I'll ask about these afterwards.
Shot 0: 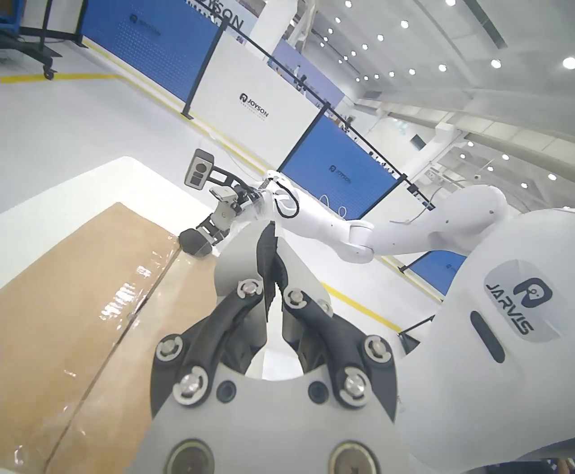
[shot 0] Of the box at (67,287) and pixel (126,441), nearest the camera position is pixel (126,441).
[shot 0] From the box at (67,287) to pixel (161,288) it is 9.8 cm.
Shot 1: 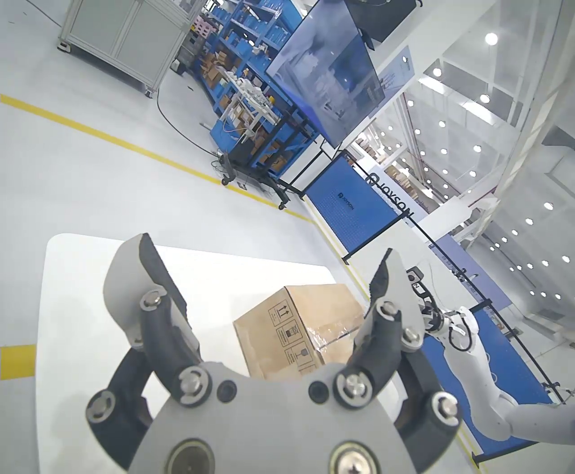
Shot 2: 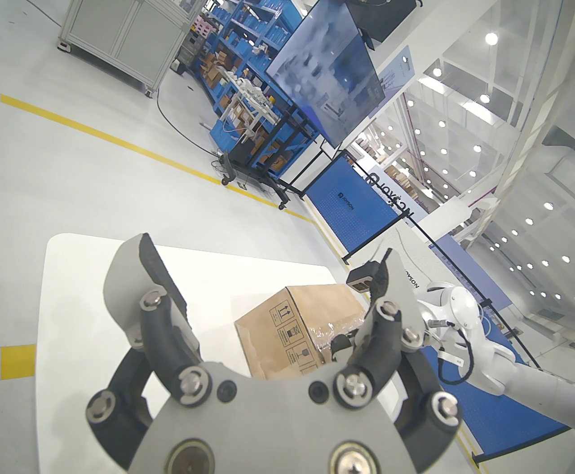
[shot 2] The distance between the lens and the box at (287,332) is 38.1 cm.
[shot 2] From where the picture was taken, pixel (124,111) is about 190.3 cm away.
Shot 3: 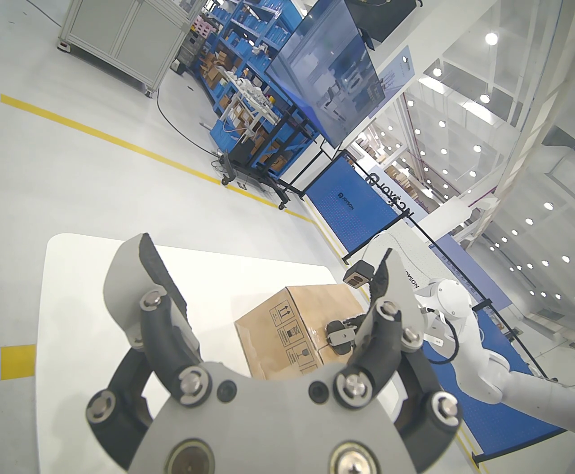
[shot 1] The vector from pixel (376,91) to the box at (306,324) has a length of 303.9 cm.
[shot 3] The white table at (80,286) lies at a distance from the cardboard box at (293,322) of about 34.0 cm.
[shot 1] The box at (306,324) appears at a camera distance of 36.9 cm.
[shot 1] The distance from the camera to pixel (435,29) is 227.0 cm.
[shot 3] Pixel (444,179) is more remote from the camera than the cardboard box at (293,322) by 550.1 cm.
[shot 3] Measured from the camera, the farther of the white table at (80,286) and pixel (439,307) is pixel (439,307).
